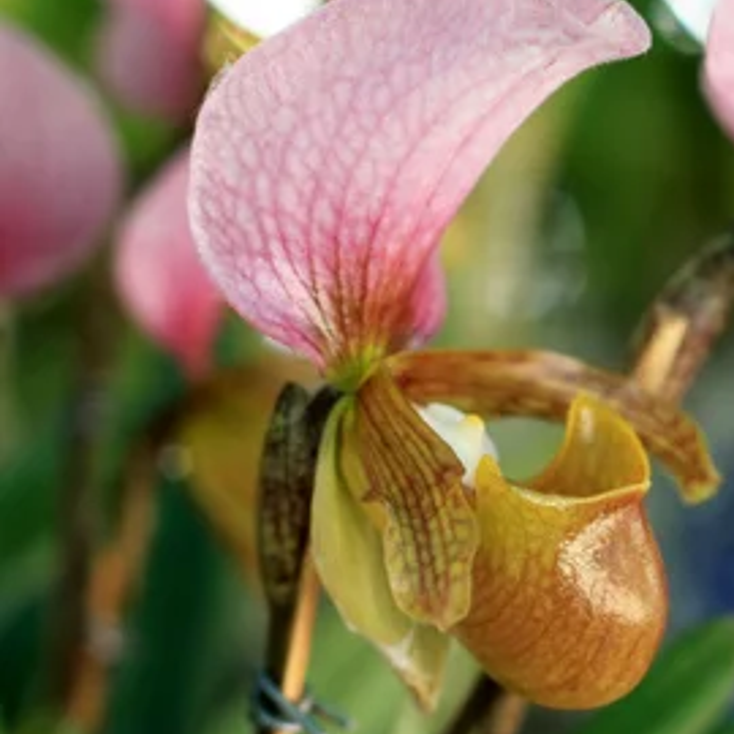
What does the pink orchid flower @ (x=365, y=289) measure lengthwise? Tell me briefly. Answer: Around 7.3 centimeters, longest side.
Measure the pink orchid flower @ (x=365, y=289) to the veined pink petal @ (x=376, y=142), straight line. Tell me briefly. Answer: ~1.8 centimeters
